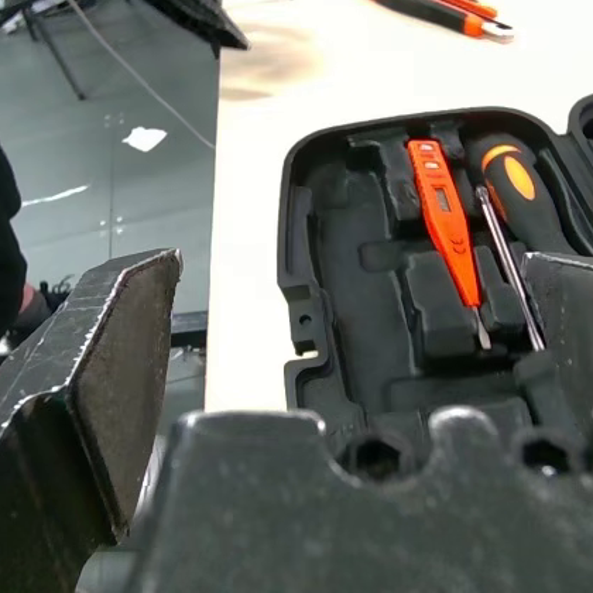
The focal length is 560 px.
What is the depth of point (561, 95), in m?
0.345
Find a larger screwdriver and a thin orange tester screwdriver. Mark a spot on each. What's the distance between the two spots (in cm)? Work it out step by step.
Larger screwdriver: at (500, 158), depth ≈ 27.9 cm
Thin orange tester screwdriver: at (444, 212), depth ≈ 26.1 cm
Difference in the image plane ≈ 4.3 cm
Depth difference = 27.9 - 26.1 = 1.8 cm
Distance = √(difference in the image plane² + depth difference²) = √(4.3² + 1.8²) = 4.7 cm
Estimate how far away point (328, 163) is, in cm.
30.3
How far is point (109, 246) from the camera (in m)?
1.303
